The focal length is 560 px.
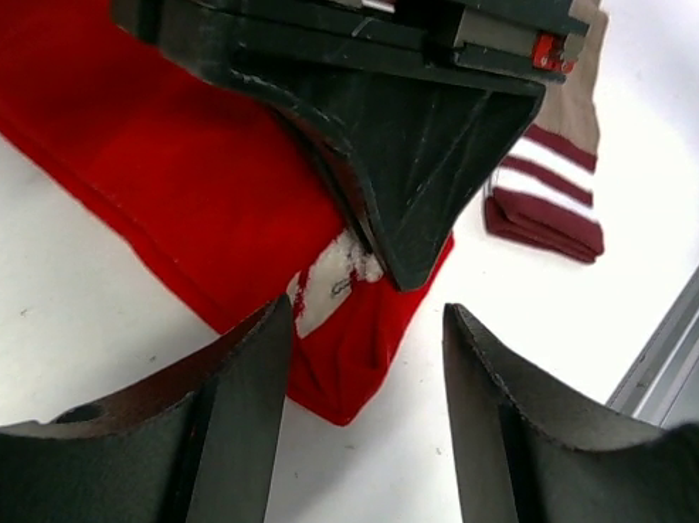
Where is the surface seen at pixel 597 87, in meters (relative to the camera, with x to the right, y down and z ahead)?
(0.143, -0.101, 0.308)

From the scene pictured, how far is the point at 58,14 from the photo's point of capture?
0.163 meters

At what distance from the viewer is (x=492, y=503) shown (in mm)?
77

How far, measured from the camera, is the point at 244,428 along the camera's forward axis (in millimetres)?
104

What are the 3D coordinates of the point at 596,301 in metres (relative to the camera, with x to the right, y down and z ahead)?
(0.124, 0.020, 0.271)

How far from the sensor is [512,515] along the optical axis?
0.065 meters

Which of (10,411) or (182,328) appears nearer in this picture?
(10,411)

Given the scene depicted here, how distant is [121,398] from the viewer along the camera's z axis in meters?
0.085

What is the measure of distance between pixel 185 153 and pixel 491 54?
0.315 ft

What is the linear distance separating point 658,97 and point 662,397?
0.192 metres

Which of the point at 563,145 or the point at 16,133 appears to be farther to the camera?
the point at 563,145

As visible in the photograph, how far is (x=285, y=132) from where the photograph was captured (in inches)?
7.44

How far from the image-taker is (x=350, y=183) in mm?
148

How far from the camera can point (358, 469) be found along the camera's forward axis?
18.9 cm

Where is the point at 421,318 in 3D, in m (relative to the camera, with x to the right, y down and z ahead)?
(0.028, 0.022, 0.214)

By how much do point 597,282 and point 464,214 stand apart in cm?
9.1

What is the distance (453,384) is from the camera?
126mm

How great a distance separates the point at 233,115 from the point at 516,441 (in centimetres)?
14.6

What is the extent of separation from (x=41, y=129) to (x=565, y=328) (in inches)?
8.69

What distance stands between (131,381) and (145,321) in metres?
0.017

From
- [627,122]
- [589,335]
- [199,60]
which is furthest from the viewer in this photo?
[627,122]

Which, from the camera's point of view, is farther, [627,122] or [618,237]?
[627,122]

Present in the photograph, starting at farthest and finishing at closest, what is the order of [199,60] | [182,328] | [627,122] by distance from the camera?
[627,122] → [182,328] → [199,60]
